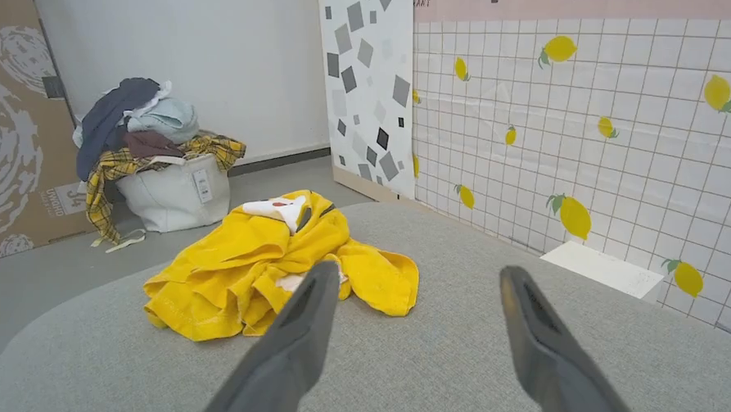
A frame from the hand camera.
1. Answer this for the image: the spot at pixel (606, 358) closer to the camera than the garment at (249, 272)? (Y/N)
Y.
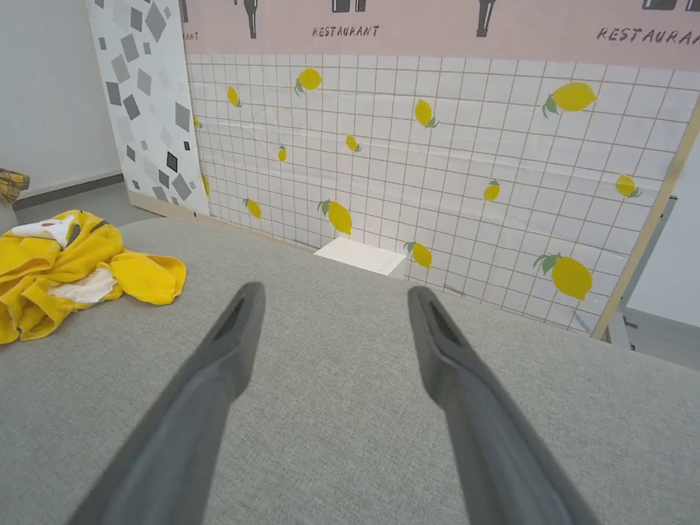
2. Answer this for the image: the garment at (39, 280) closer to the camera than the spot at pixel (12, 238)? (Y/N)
Y.
